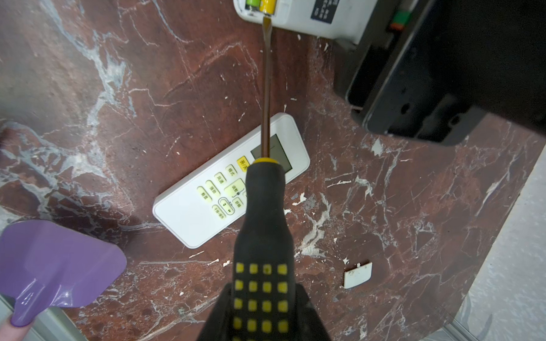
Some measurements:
Prompt: The loose white battery cover at <358, 274> is how far from point <61, 192> (meters)?
Response: 0.357 m

Prompt: Is it the loose white battery cover at <358, 274> or point <408, 97> that's farther from the camera?
Response: the loose white battery cover at <358, 274>

Prompt: If I'm looking through this camera, how far away is point <299, 203> (meters)?
Response: 0.226 m

Prompt: From where this photo was taken, how far away is point <219, 279> (meters)?
Response: 0.223 m

Prompt: Are the camera and point <263, 55> separated by more than 0.33 m? True or false?
Response: false

Prompt: At what distance from the camera does point <96, 170> appear (meters)?
Response: 0.141 m

Prompt: If I drew a straight line from point <219, 279> to point <263, 55>, how long would it be (meters)?
Response: 0.212 m

Prompt: What's the depth to point <85, 125> (meters)?
Response: 0.130 m

